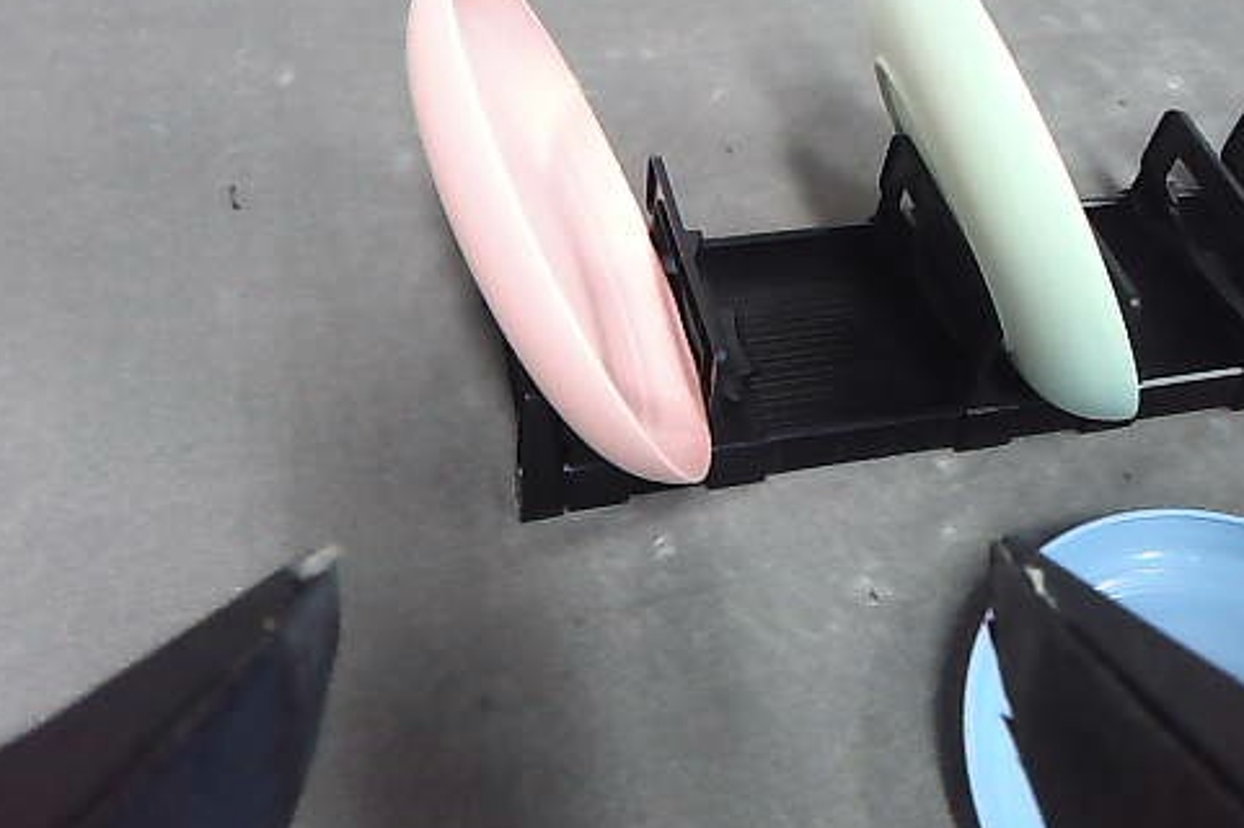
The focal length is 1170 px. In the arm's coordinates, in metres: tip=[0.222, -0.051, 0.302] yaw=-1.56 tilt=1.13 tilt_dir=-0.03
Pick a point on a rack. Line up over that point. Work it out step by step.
Rack: pixel (844, 342)
Where the gripper would land: below the image
Offset right in the image ≈ 0.093 m
Offset up in the image ≈ 0.272 m
Image right, in the arm's axes = (cos(yaw), sin(yaw)) = (cos(-1.56), sin(-1.56)) = (0.011, -1.000)
Image up, in the arm's axes = (-sin(yaw), cos(yaw)) = (1.000, 0.011)
Move = offset right * image right + offset up * image up = 0.093 * (0.011, -1.000) + 0.272 * (1.000, 0.011) = (0.273, -0.090) m
New position = tip + move = (0.222, -0.051) + (0.273, -0.090) = (0.495, -0.141) m
Distance to move = sqrt(0.273^2 + (-0.090)^2) = 0.287 m
Lined up before moving (within 0.02 m)? 0.287 >= 0.02, so no
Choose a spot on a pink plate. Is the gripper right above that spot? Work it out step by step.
Pink plate: pixel (528, 226)
Where the gripper would land: below the image
Offset right in the image ≈ -0.030 m
Offset up in the image ≈ 0.163 m
Image right, in the arm's axes = (cos(yaw), sin(yaw)) = (cos(-1.56), sin(-1.56)) = (0.011, -1.000)
Image up, in the arm's axes = (-sin(yaw), cos(yaw)) = (1.000, 0.011)
Move = offset right * image right + offset up * image up = -0.030 * (0.011, -1.000) + 0.163 * (1.000, 0.011) = (0.163, 0.032) m
New position = tip + move = (0.222, -0.051) + (0.163, 0.032) = (0.385, -0.019) m
Distance to move = sqrt(0.163^2 + 0.032^2) = 0.166 m
Lined up (within 0.02 m)? 0.166 >= 0.02, so no
